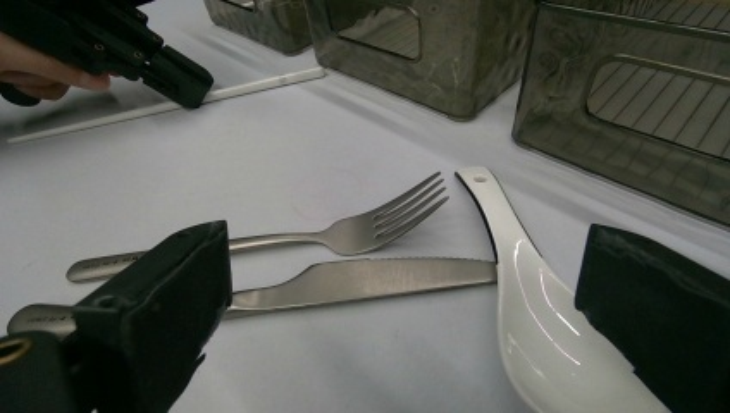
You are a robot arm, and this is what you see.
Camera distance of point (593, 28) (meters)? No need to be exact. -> 0.15
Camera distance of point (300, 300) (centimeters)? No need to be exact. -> 16
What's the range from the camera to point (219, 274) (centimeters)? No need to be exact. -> 8
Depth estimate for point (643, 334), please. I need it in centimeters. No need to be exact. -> 7
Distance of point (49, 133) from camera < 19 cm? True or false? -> false
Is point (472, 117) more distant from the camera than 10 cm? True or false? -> true
